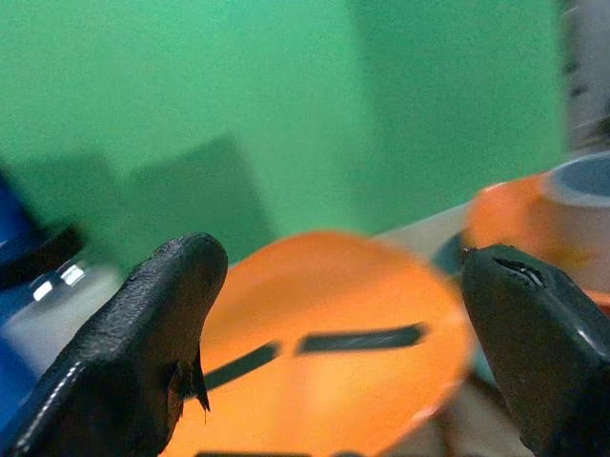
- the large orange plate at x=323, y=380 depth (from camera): 0.221 m
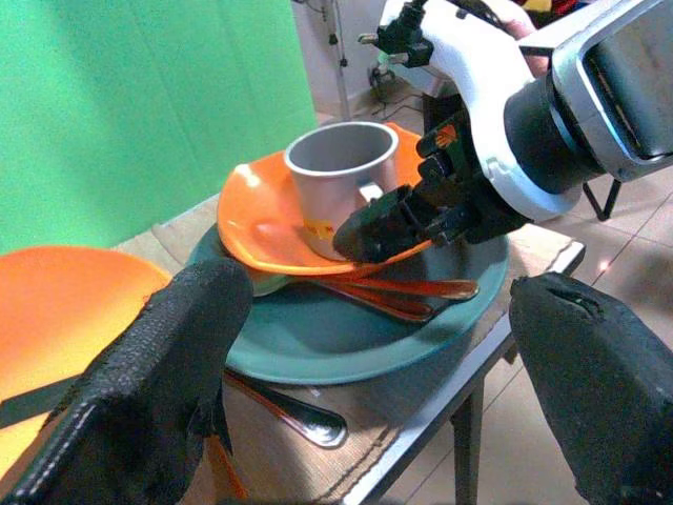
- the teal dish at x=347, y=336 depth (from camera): 0.276 m
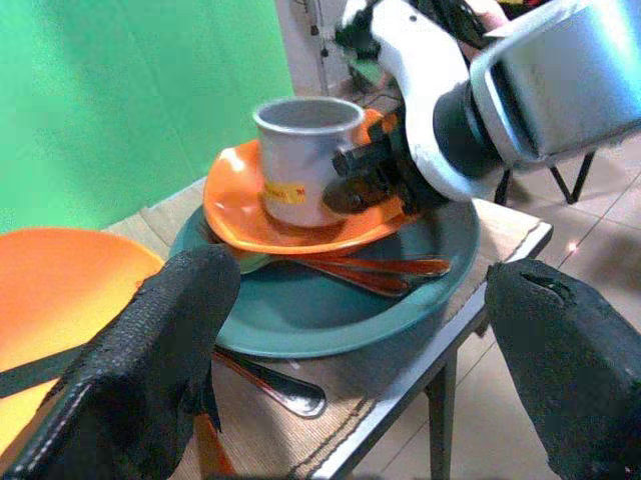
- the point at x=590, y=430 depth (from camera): 0.063 m
